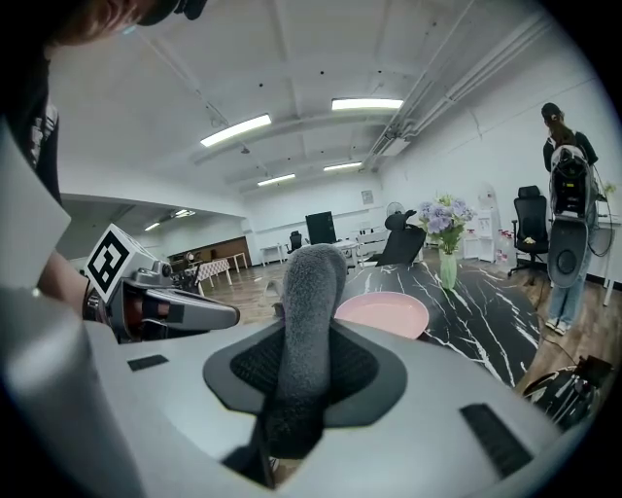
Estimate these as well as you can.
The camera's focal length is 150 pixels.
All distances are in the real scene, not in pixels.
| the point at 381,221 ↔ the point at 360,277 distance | 543 centimeters |
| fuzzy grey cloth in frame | Y |
